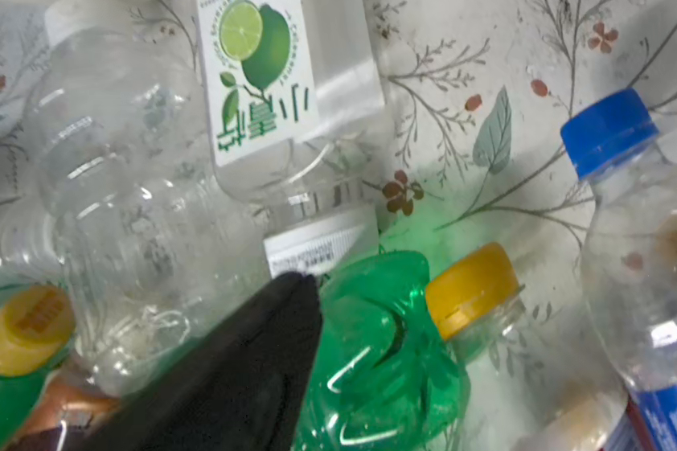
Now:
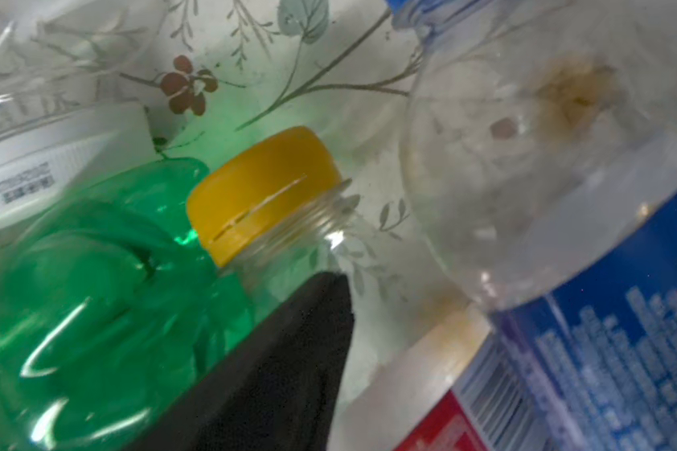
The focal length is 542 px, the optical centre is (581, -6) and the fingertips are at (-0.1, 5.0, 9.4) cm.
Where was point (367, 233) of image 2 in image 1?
[525, 327]
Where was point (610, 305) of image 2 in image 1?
out of view
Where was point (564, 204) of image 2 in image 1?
out of view
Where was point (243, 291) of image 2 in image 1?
[458, 359]
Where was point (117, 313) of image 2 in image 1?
[383, 359]
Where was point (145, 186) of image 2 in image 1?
[396, 271]
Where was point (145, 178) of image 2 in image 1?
[395, 266]
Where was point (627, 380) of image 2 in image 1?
out of view
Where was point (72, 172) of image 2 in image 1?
[343, 251]
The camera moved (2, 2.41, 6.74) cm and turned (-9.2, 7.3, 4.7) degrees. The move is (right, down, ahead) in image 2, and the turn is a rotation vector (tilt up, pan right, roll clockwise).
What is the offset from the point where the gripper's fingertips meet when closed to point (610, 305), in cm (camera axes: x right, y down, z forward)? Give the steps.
Match in image 1: out of view, so can't triangulate
Estimated depth ≈ 8.7 cm
Right of the camera ≈ 0.5 cm
Down from the camera ≈ 4.7 cm
Offset = (right, down, depth) - fingertips = (0.5, 4.7, 8.7) - (-0.1, 5.0, 9.4) = (0.6, -0.3, -0.7) cm
Between the fingers? yes
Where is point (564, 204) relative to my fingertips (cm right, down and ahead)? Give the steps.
Match in image 1: out of view, so can't triangulate
Estimated depth ≈ 9.2 cm
Right of the camera ≈ -0.3 cm
Down from the camera ≈ 3.4 cm
Offset = (right, down, depth) - fingertips = (-0.3, 3.4, 9.2) - (-0.1, 5.0, 9.4) = (-0.2, -1.6, -0.2) cm
Between the fingers? maybe
